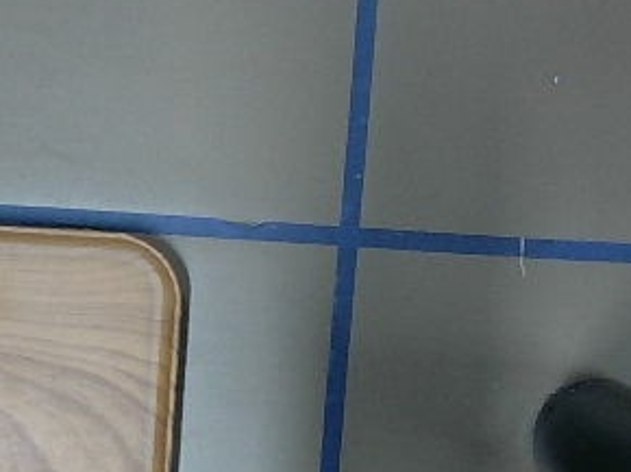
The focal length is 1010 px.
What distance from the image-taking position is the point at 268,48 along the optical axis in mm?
498

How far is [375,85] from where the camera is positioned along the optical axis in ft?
1.650

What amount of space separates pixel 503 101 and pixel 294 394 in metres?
0.180

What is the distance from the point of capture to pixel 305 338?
0.508 m

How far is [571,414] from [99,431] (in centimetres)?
23.2

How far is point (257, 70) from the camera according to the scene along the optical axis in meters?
0.498

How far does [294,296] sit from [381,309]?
0.044 metres

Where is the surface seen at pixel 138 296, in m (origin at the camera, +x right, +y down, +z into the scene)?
(-0.089, 0.031, 0.499)

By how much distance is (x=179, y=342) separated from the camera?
0.501 meters

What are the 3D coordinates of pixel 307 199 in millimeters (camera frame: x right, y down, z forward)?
(-4, -18, 504)

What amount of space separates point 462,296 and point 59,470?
8.75 inches

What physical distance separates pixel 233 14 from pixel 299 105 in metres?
0.055

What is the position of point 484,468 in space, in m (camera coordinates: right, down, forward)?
(0.086, 0.120, 0.519)

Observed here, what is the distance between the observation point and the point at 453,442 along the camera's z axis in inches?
20.37

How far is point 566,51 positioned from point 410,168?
9.6 centimetres

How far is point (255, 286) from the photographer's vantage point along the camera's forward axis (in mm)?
505

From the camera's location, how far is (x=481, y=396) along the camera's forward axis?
1.695 ft

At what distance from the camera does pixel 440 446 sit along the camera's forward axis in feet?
1.696
